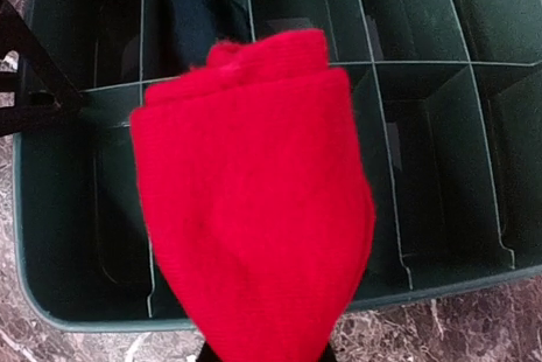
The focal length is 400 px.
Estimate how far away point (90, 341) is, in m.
0.240
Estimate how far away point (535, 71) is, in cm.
19.9
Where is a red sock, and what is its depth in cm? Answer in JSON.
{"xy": [257, 202], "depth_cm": 5.6}
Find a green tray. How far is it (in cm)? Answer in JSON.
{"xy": [426, 1], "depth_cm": 23.4}
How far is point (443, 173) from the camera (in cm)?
24.6
